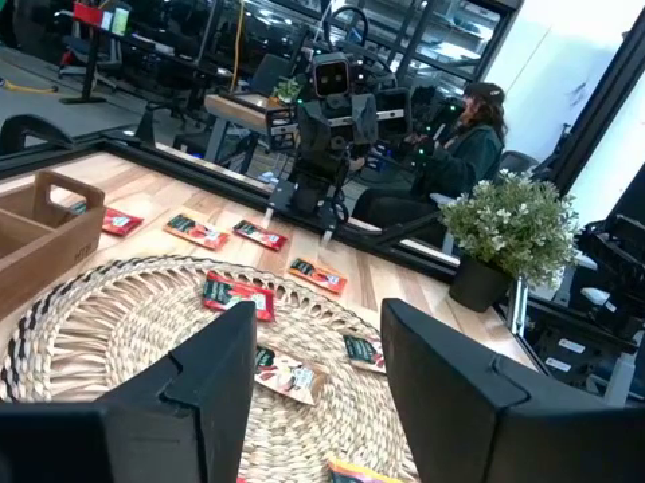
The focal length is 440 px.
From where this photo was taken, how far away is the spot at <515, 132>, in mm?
3818

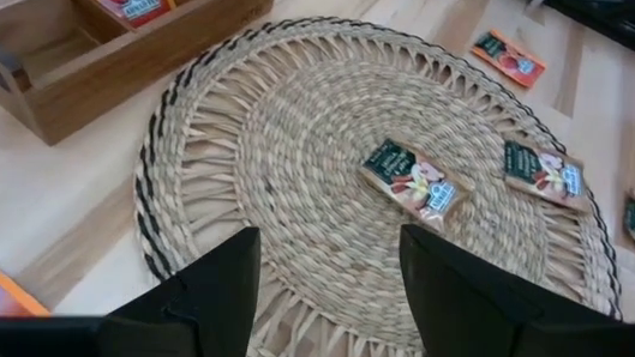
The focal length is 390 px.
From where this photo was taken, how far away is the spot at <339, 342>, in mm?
230

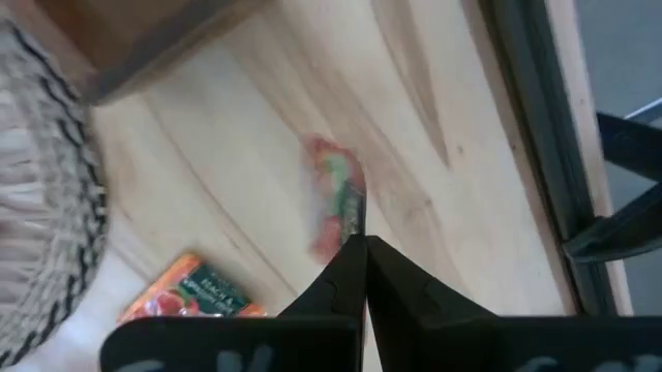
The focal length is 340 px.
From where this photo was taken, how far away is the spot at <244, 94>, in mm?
168

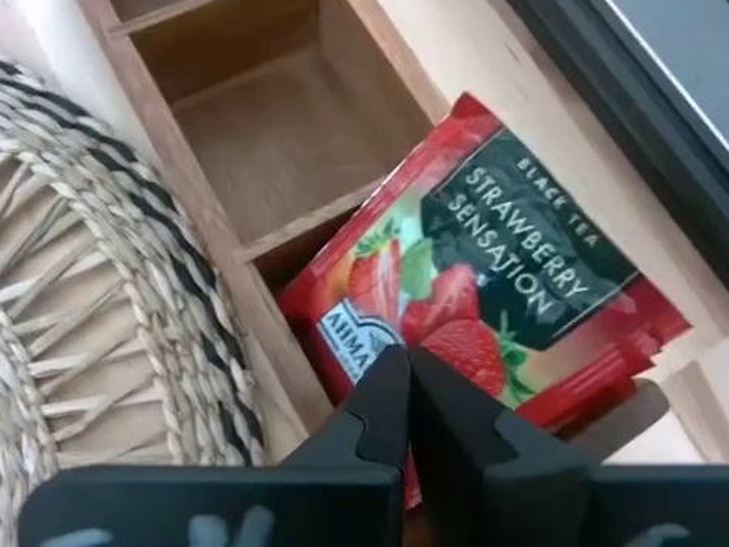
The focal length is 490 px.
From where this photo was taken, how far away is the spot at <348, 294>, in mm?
123

